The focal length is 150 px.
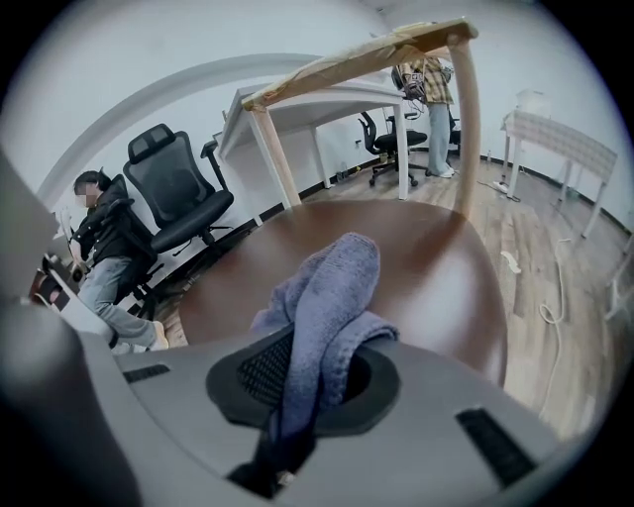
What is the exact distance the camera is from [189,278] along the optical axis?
3.187ft

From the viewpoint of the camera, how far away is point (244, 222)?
1348mm

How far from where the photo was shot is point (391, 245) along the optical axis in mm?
157

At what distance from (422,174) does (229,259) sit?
1993 mm

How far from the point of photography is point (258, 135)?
1.203 feet

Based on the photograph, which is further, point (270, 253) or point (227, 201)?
point (227, 201)

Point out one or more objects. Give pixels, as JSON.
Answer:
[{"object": "blue cloth", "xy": [333, 283]}]

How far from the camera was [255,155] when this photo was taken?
1143 mm

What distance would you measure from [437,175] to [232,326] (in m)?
2.039

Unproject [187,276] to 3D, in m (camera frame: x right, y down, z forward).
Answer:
(-0.932, 0.178, 0.963)

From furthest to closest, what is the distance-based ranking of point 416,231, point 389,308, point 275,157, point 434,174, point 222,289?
point 434,174
point 275,157
point 222,289
point 416,231
point 389,308

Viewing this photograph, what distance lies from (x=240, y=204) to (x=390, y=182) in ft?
4.914

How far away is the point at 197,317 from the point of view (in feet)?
0.528

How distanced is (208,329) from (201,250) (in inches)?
54.39

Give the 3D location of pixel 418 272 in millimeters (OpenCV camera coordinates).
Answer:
(101, 18, 120)

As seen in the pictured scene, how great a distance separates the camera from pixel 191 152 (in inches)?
30.96

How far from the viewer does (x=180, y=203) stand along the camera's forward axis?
0.846 m

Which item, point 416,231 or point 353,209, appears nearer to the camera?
point 416,231
